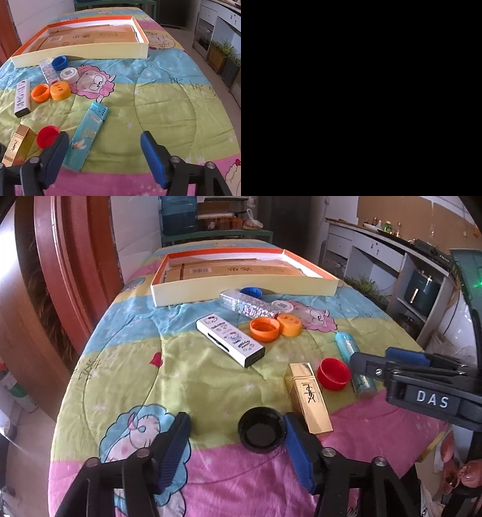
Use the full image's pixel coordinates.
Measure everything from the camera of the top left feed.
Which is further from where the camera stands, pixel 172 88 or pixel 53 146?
pixel 172 88

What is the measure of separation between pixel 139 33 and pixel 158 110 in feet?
0.69

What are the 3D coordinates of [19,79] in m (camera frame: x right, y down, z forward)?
(-0.201, -0.039, 0.205)

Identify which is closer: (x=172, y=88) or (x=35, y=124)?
(x=35, y=124)

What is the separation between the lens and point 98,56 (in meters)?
0.23

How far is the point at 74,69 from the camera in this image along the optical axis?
19.9 centimetres

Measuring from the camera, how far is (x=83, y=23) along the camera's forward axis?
377 mm

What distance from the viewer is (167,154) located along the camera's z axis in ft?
0.27

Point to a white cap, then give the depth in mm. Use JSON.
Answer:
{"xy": [69, 75], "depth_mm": 187}

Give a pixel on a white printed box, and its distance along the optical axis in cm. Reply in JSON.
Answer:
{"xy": [22, 98], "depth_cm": 15.9}

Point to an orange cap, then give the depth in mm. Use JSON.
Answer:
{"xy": [40, 93], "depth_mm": 174}

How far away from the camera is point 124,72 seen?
0.21m

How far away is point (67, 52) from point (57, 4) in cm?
71.5

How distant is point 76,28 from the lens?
378 millimetres

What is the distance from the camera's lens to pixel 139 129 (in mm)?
142

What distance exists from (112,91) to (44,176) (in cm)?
14.0

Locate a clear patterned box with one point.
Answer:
(49,71)

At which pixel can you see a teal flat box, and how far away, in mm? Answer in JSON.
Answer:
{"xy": [87, 138], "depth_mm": 125}

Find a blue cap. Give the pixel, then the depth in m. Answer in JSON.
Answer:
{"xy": [60, 62], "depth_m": 0.227}

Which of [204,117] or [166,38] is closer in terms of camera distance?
[204,117]

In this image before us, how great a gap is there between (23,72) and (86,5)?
46.13 inches

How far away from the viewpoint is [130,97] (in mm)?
175

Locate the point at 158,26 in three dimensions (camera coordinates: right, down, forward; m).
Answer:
(0.144, -0.256, 0.409)
